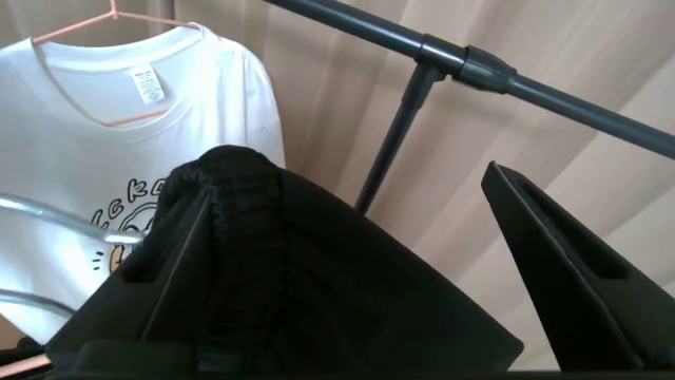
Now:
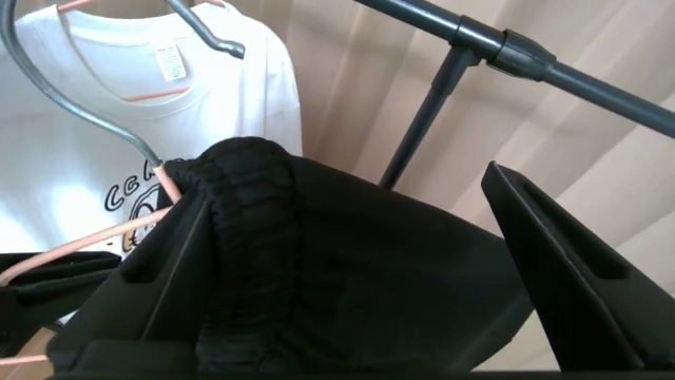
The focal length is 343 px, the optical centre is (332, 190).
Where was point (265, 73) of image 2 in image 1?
[243, 90]
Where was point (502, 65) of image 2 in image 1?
[466, 80]
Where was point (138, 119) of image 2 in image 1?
[119, 143]
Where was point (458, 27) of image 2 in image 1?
[421, 46]
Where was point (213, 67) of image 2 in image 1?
[191, 86]
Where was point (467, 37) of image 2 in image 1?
[431, 54]
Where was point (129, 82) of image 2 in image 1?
[108, 108]
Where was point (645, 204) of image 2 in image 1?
[623, 200]
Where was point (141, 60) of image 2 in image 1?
[119, 86]
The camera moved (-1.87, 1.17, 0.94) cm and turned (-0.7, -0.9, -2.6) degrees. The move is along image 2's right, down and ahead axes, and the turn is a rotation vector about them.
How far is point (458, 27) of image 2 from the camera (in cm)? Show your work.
Match in image 1: (421, 46)
Lens distortion: small
Corrected for the turn = (421, 46) rotated by (0.7, 0.9, 2.6) degrees = (434, 45)
Disparity in x = 434 - 458 = -24 px
Pixels from centre = 434 - 332 = 102 px
Depth = (focal length * move right - pixels from centre * move ahead) / disparity = (343 * (-1.87) - 102 * 0.94) / (-24) = (-641.41 - 95.88) / (-24) = -737.29 / (-24) = 30.7 cm
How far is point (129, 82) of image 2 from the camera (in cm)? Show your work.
Match in image 1: (108, 108)
Lens distortion: small
Corrected for the turn = (108, 108) rotated by (0.7, 0.9, 2.6) degrees = (119, 94)
Disparity in y = 94 - 82 = 12 px
Pixels from centre = 94 - 190 = -96 px
Depth = (focal length * move down - pixels from centre * move ahead) / disparity = (343 * 1.17 - (-96) * 0.94) / 12 = (401.31 - (-90.24)) / 12 = 491.55 / 12 = 41.0 cm
